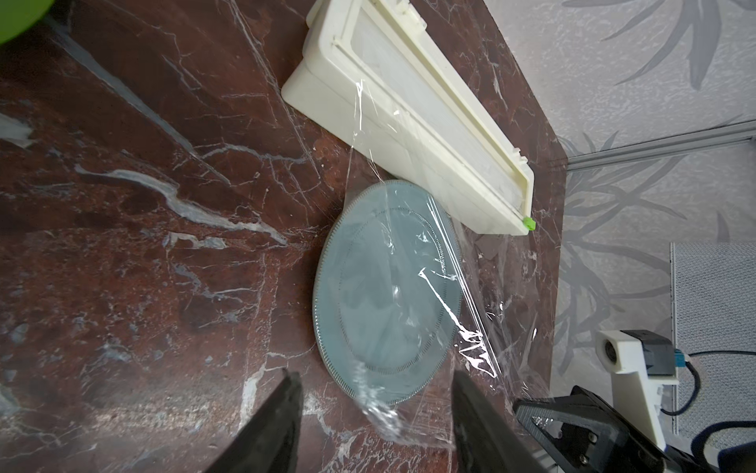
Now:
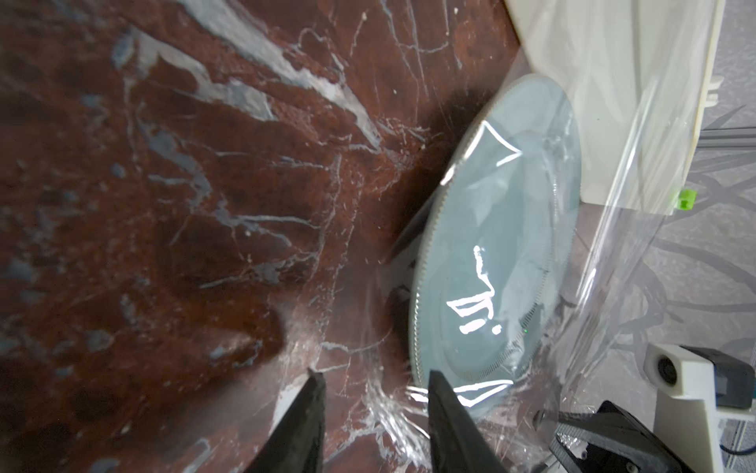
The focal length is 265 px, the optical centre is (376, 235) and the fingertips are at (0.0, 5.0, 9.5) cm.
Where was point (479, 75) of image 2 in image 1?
[347, 188]
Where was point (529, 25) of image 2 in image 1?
[374, 155]
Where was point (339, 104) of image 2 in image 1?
[259, 231]
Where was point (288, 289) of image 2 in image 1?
[243, 324]
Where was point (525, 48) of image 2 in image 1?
[377, 165]
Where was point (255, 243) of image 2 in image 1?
[223, 303]
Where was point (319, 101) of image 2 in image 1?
[248, 232]
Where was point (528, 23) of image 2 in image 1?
[372, 155]
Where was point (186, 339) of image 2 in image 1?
[193, 353]
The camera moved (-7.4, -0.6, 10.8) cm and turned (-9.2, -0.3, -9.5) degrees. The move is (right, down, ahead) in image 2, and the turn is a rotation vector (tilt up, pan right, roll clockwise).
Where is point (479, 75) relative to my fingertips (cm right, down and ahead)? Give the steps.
Match in image 1: (347, 188)
Lens distortion: small
With the camera's turn undone = (347, 188) rotated by (9.2, 0.3, 9.5) degrees = (359, 138)
Disparity in x = 359 - 479 = -120 px
Pixels from centre = 359 - 376 = -17 px
Depth = (focal length * move right - pixels from centre * move ahead) / disparity = (265 * (-7.4) - (-17) * 10.8) / (-120) = (-1961 - (-183.6)) / (-120) = -1777.4 / (-120) = 14.8 cm
Right of the camera: about 5.8 cm
Down from the camera: about -8.4 cm
From the fingertips = (right, down, depth) - fingertips = (5.8, -8.4, 14.8) - (0.0, 5.0, 9.5) = (5.8, -13.4, 5.3) cm
Between the fingers? no
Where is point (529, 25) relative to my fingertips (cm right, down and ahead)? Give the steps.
Match in image 1: (374, 155)
Lens distortion: small
With the camera's turn undone = (374, 155) rotated by (9.2, 0.3, 9.5) degrees = (393, 107)
Disparity in x = 393 - 529 = -136 px
Pixels from centre = 393 - 376 = 17 px
Depth = (focal length * move right - pixels from centre * move ahead) / disparity = (265 * (-7.4) - 17 * 10.8) / (-136) = (-1961 - 183.6) / (-136) = -2144.6 / (-136) = 15.8 cm
Right of the camera: about 9.2 cm
Down from the camera: about -11.8 cm
From the fingertips = (right, down, depth) - fingertips = (9.2, -11.8, 15.8) - (0.0, 5.0, 9.5) = (9.2, -16.8, 6.3) cm
Between the fingers? no
